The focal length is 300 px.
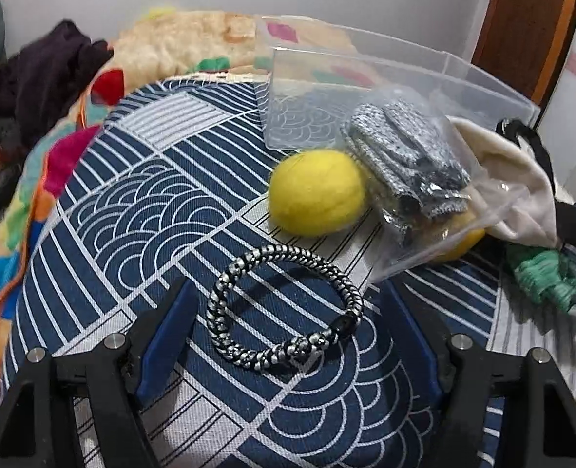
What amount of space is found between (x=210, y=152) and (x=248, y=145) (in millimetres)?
27

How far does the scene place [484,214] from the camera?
4.58 inches

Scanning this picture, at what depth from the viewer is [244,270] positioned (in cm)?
12.0

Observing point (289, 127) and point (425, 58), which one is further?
point (425, 58)

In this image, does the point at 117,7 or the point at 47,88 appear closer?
the point at 47,88

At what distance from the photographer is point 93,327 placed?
0.100 m

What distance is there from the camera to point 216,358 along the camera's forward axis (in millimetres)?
103

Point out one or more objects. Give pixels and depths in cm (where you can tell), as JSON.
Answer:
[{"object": "blue patterned cloth", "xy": [133, 201], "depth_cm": 14.9}, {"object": "clear plastic bin", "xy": [387, 84]}, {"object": "black-and-white braided ring", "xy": [287, 308]}, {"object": "yellow felt ball", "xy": [316, 191], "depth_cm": 12.5}]

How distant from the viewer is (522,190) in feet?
0.380

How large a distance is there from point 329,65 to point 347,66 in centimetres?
1.2

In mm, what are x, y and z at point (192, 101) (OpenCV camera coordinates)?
(-84, -114, 234)

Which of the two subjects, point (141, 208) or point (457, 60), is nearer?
point (141, 208)

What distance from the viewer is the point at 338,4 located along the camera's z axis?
50.31 inches

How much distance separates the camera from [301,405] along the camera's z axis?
3.72 inches

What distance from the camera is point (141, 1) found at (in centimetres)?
96.7

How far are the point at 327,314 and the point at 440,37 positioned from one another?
2.282 m

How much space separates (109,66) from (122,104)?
399 mm

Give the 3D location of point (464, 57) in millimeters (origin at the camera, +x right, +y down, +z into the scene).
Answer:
(1384, -1329, 1726)
